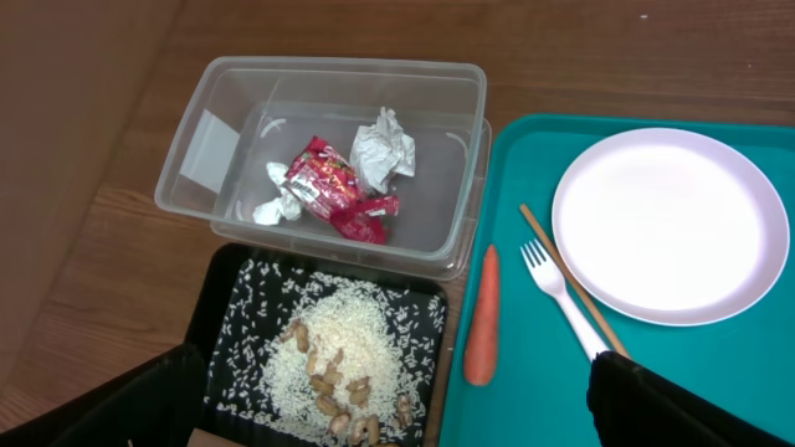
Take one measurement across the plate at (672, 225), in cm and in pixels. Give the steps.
Real size ~ 18.3 cm
Opposite edges: (670, 129), (670, 324)
Apparent size = 324 - 129 = 195 px
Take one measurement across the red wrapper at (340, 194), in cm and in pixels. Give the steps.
Real size ~ 12.2 cm
Opposite edges: (295, 159), (386, 230)
Apparent size = sqrt((386 - 295)**2 + (230 - 159)**2) = 115 px
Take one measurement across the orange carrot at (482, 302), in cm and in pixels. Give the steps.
Real size ~ 12.1 cm
Opposite edges: (479, 385), (485, 254)
Apparent size = sqrt((485 - 479)**2 + (385 - 254)**2) = 131 px
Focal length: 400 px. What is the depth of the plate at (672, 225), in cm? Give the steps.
Distance = focal length * real size / apparent size = 400 * 18.3 / 195 = 37.5 cm
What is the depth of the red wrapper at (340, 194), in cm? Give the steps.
Distance = focal length * real size / apparent size = 400 * 12.2 / 115 = 42.4 cm
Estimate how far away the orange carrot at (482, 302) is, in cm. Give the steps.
Distance = focal length * real size / apparent size = 400 * 12.1 / 131 = 36.9 cm
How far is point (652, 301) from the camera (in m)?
0.356
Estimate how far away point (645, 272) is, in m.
0.365
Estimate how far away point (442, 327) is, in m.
0.399
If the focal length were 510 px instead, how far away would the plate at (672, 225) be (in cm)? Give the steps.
Distance = focal length * real size / apparent size = 510 * 18.3 / 195 = 47.9 cm
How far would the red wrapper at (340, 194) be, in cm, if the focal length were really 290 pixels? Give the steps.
Distance = focal length * real size / apparent size = 290 * 12.2 / 115 = 30.8 cm
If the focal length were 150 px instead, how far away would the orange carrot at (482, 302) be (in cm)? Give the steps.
Distance = focal length * real size / apparent size = 150 * 12.1 / 131 = 13.9 cm
